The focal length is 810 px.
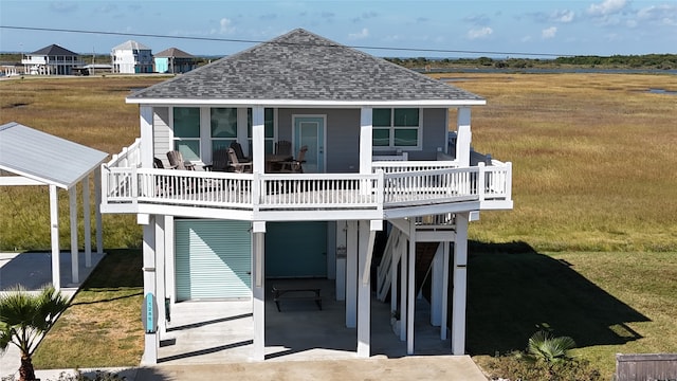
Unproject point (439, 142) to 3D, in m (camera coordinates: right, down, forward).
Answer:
(2.65, -1.26, 21.16)

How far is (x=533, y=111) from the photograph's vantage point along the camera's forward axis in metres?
74.7

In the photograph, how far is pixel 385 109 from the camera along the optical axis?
68.4 ft

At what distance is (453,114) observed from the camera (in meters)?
65.8

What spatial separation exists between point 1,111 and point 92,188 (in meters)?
33.1

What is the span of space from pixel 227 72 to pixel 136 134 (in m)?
37.3

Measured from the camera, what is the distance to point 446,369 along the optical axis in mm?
18000

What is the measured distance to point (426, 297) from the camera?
77.1 feet

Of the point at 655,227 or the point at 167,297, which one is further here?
the point at 655,227

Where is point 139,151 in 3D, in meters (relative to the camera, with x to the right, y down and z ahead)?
(-5.25, -1.02, 21.25)

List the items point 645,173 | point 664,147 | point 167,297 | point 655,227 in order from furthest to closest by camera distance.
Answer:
point 664,147 > point 645,173 > point 655,227 > point 167,297

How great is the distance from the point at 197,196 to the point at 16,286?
9200mm

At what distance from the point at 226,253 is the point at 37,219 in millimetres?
12451

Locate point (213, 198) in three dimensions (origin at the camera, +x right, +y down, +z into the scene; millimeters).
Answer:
(-2669, 169, 17172)

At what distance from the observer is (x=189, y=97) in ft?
57.2

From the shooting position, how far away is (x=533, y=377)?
680 inches

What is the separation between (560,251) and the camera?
30.1m

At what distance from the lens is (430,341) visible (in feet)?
65.1

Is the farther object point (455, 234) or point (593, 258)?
point (593, 258)

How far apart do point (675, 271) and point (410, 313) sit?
12.5 meters

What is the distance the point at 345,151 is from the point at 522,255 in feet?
36.0

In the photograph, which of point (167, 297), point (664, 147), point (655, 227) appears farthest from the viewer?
point (664, 147)

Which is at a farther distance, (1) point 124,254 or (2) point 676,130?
(2) point 676,130
